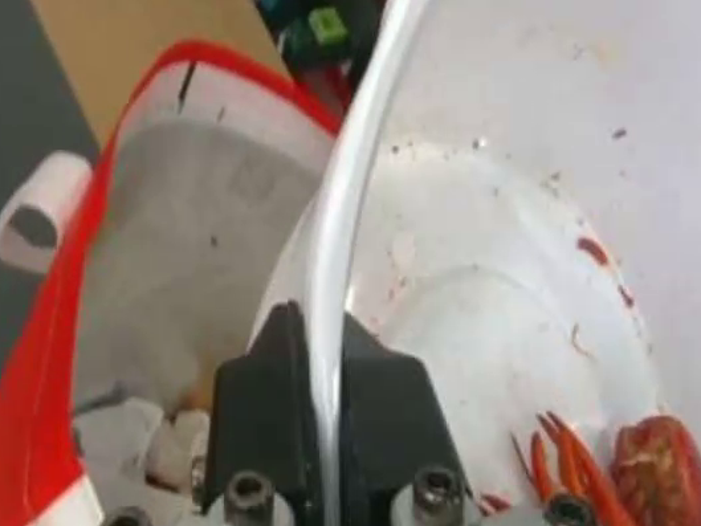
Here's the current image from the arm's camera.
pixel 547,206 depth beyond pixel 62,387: 0.077 metres
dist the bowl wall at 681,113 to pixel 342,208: 0.150 metres
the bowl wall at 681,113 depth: 0.220 metres
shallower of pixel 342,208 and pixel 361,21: pixel 342,208
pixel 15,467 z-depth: 0.170 metres
